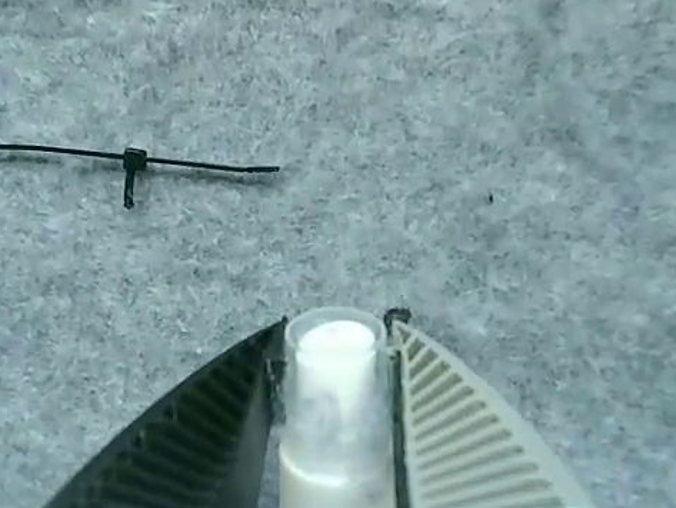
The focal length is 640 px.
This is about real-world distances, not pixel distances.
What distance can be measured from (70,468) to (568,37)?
0.16 m

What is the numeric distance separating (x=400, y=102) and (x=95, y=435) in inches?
4.41

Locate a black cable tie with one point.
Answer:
(130, 160)

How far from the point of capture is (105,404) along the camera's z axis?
162 millimetres

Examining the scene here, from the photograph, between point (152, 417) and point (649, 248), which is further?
point (649, 248)

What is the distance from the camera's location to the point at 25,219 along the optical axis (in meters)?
0.16

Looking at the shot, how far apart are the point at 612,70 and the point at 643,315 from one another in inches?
2.05

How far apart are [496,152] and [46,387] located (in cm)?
12.5

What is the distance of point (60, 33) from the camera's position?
153 millimetres

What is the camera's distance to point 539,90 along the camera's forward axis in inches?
5.47

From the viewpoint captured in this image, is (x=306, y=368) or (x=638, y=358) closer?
(x=306, y=368)

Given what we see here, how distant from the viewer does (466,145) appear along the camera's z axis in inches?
5.60

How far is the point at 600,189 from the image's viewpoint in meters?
0.14

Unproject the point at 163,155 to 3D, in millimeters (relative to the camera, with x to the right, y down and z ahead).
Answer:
(-42, -24, 152)

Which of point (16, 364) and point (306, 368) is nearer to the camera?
point (306, 368)

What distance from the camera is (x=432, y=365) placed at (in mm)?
116

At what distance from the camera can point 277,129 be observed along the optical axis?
0.485 feet

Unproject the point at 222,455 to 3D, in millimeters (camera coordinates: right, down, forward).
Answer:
(-18, 31, 98)
